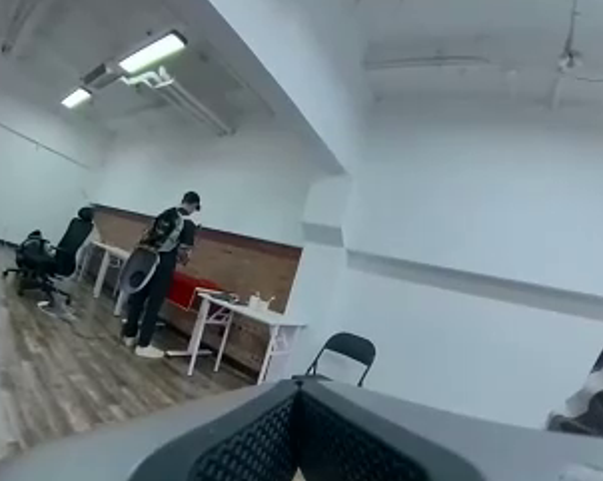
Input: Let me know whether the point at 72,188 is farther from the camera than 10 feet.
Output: yep
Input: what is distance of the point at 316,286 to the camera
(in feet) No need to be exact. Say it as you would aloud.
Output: nine feet
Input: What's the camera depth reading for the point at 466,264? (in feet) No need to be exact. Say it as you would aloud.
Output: seven feet
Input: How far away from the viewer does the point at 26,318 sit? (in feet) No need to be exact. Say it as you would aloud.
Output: seven feet
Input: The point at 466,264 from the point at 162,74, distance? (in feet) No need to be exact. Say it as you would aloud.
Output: twelve feet
